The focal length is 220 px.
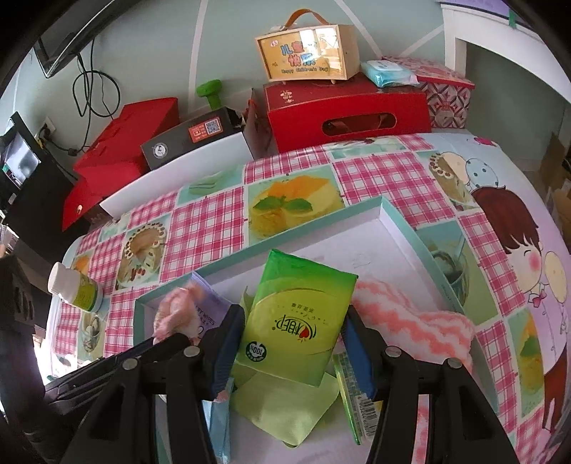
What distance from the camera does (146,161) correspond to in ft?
1.07

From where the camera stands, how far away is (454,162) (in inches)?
8.98

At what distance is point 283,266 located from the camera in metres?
0.10

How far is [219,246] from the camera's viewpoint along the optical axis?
9.69 inches

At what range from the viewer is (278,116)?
33.3cm

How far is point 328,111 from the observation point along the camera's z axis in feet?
1.08

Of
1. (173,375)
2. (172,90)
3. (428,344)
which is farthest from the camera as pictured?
(172,90)

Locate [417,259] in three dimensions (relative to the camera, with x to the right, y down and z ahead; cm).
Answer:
(11.2, 0.7, 16.9)

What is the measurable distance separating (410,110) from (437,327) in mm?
417

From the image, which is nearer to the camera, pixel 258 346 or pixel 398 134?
pixel 258 346

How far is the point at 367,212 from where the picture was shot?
0.667 ft

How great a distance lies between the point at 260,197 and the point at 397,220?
6.46 inches

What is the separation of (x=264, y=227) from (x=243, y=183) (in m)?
0.09

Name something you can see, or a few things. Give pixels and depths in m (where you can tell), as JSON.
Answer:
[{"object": "green tissue pack", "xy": [296, 318], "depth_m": 0.098}, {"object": "yellow gift case", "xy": [307, 57]}, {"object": "pink-and-white fluffy cloth", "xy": [410, 328], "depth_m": 0.096}, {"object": "green cloth", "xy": [286, 407], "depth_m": 0.134}]

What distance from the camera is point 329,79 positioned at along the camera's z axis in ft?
1.14

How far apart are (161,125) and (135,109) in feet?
0.59

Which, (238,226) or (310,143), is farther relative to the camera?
(310,143)

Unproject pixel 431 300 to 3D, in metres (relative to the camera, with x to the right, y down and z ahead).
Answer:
(0.122, 0.042, 0.157)
